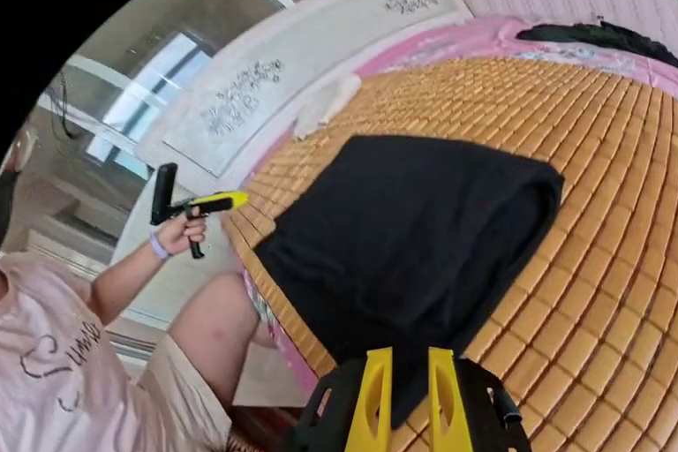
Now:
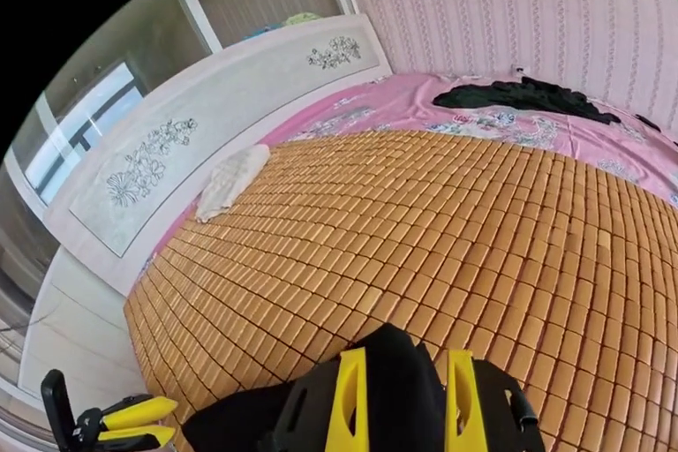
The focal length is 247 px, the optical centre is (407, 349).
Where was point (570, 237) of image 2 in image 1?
[644, 133]
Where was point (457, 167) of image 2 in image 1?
[540, 80]
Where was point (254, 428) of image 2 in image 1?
[342, 256]
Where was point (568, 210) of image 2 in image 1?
[643, 116]
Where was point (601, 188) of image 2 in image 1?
[676, 110]
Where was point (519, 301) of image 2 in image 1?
[595, 166]
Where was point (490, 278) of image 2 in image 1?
[568, 149]
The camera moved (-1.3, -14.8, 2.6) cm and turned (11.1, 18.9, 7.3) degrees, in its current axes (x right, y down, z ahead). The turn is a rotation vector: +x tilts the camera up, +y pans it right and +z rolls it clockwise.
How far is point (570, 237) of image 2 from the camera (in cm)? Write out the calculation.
Match in image 1: (644, 133)
Lens distortion: too large to triangulate
Depth by eye ≈ 31.1 cm
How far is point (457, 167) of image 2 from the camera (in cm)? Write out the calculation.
Match in image 1: (540, 80)
Lens distortion: too large to triangulate
Depth by eye ≈ 42.4 cm
